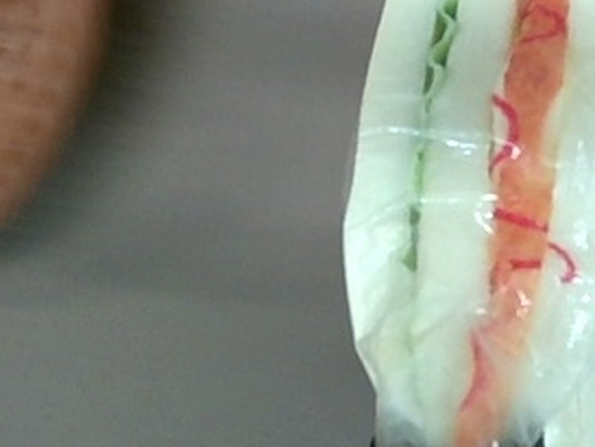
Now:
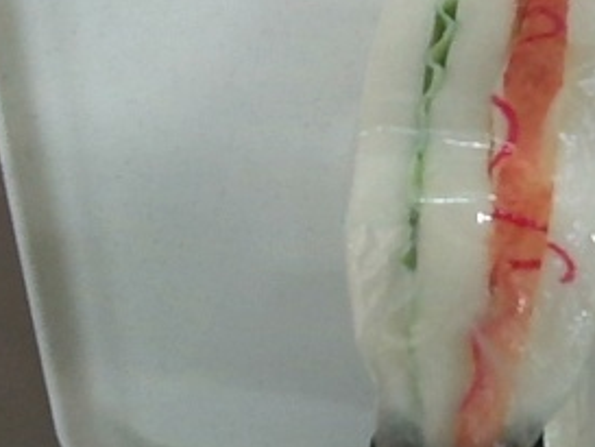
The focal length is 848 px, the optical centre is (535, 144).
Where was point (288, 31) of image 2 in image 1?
out of view
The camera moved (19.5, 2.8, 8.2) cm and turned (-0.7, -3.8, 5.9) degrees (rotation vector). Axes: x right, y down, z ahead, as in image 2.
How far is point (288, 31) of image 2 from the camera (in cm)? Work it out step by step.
In image 1: out of view, so can't triangulate
Depth by eye ≈ 22.9 cm
